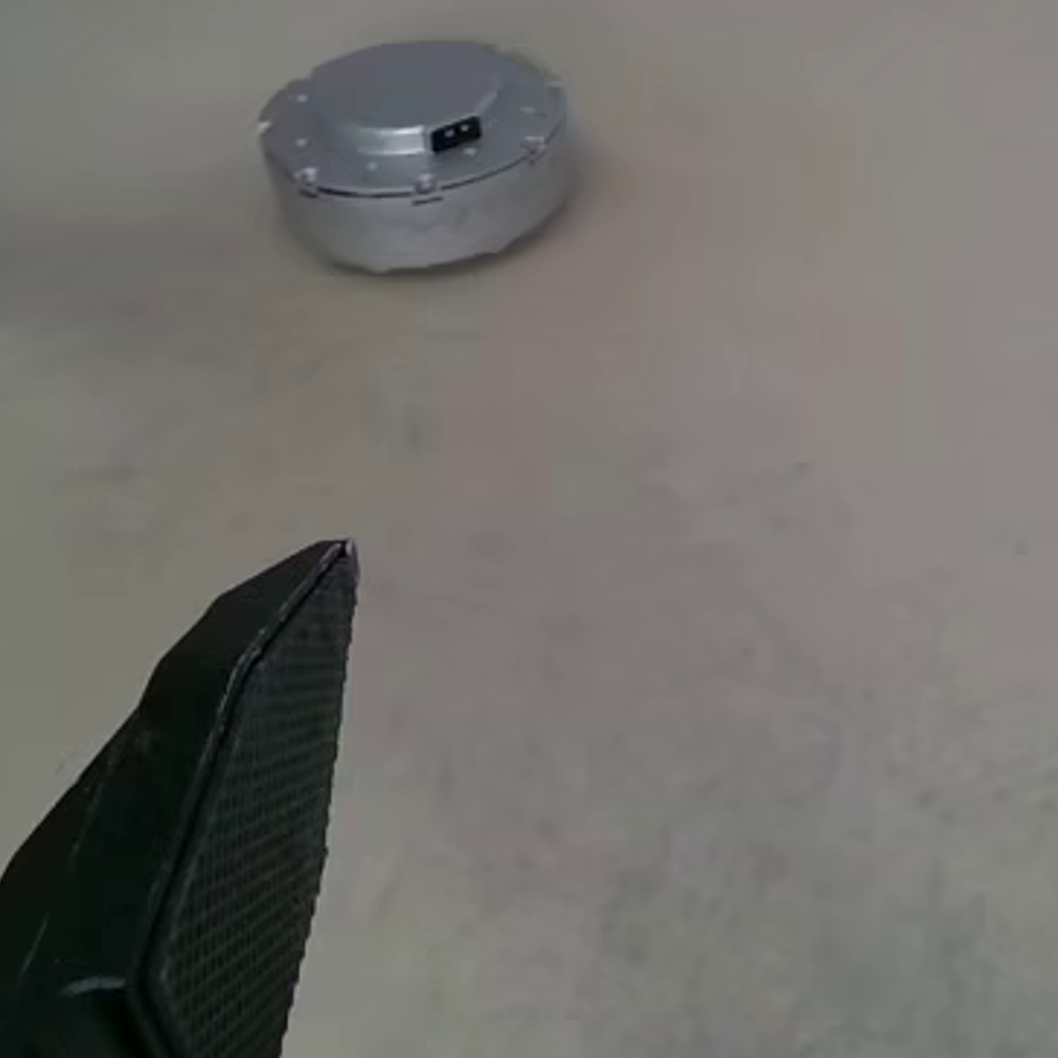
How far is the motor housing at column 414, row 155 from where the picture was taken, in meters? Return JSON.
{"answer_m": 0.323}

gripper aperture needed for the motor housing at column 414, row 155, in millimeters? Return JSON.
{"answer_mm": 89}

